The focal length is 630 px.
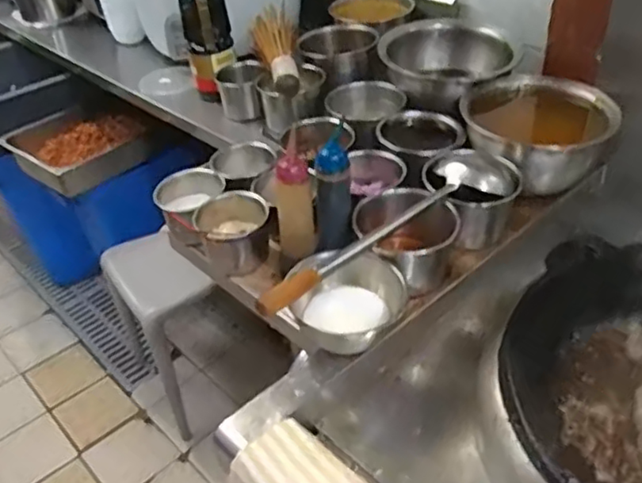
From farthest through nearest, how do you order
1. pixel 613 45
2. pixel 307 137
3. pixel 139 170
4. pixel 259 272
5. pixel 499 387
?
pixel 139 170
pixel 613 45
pixel 307 137
pixel 259 272
pixel 499 387

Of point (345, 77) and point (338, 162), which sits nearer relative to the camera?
point (338, 162)

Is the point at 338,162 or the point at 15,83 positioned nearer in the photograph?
the point at 338,162

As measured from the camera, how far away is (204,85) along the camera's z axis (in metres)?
1.483

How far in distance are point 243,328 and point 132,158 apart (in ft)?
2.144

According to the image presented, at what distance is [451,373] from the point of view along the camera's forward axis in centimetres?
94.5

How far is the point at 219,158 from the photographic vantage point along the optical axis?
3.882ft

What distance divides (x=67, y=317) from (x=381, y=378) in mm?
1679

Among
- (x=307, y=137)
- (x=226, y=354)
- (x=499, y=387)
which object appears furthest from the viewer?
(x=226, y=354)

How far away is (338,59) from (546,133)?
0.507 meters

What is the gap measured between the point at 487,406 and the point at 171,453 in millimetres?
1235

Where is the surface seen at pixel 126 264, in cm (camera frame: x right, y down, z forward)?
(-54.9, 6.5, 177.8)

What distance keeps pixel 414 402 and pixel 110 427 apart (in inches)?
49.39

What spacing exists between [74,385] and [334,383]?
138.9 centimetres

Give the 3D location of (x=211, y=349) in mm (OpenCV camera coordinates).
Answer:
(-362, 356, 2075)

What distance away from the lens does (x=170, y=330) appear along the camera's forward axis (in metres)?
2.081

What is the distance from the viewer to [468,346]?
3.176 ft

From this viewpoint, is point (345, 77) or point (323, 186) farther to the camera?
point (345, 77)

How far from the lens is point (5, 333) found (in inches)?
88.14

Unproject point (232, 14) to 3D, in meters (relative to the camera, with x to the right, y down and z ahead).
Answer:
(-0.213, -0.545, 1.530)

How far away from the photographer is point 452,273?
101.8cm

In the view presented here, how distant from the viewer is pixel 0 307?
2.359 meters

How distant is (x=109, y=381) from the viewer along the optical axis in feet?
6.572
